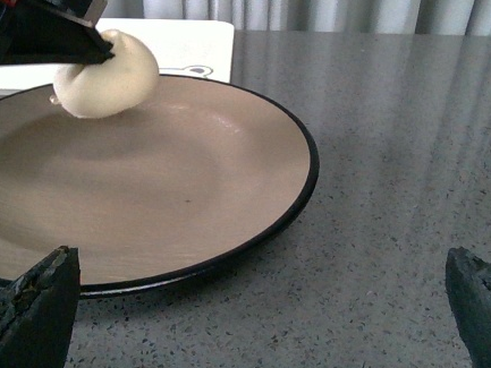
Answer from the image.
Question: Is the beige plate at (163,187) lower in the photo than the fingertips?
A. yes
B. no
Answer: B.

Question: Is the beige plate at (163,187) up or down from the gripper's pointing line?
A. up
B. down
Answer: B.

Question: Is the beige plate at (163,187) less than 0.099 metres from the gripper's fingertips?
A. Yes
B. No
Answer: B.

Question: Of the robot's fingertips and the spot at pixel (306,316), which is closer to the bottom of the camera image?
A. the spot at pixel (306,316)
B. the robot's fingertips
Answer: A.

